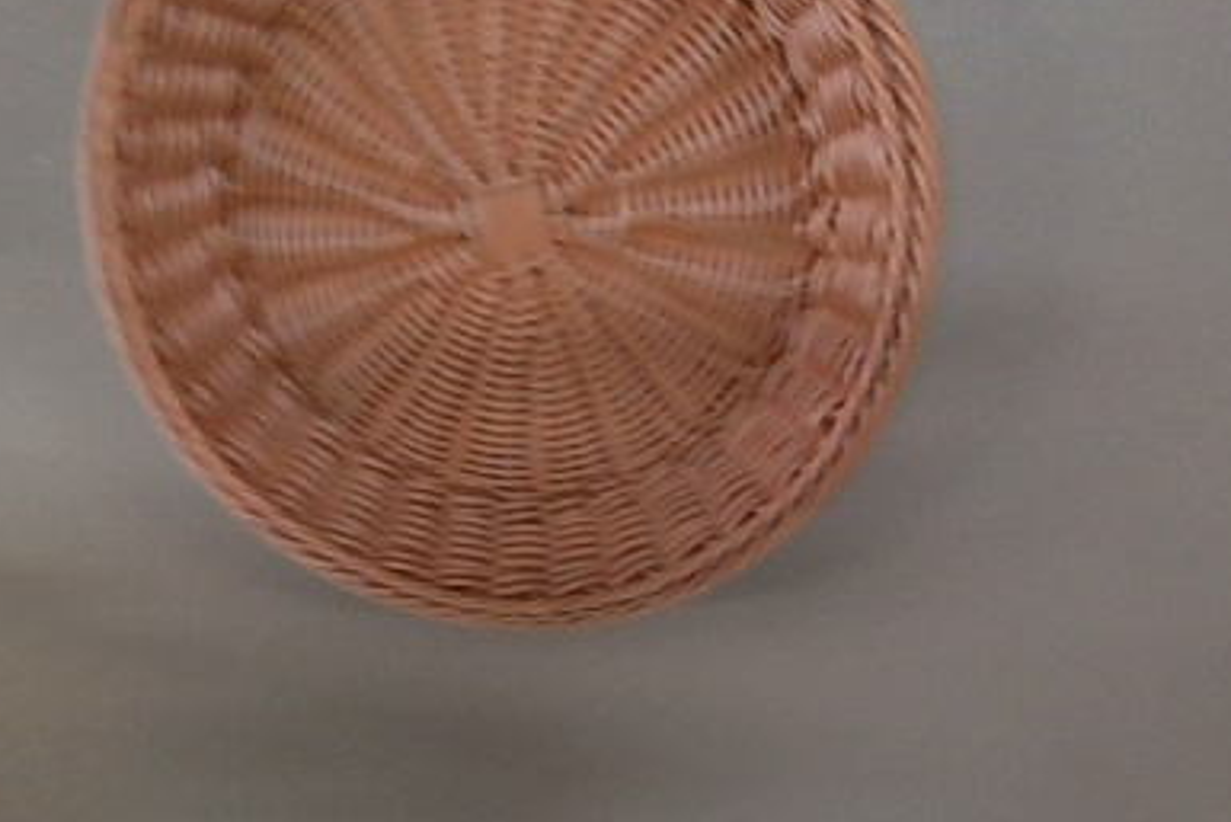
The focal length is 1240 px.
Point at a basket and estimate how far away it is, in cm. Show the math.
Location: (509, 183)
Edges: (84, 201), (938, 201)
Span in the image = 938 - 84 = 854 px
True span ≈ 28.9 cm
Depth = focal length · true span / span in the image = 1240 · 28.9 / 854 = 42.0 cm
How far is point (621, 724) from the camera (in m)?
0.552
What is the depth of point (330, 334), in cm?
48.4
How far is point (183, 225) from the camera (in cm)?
45.3
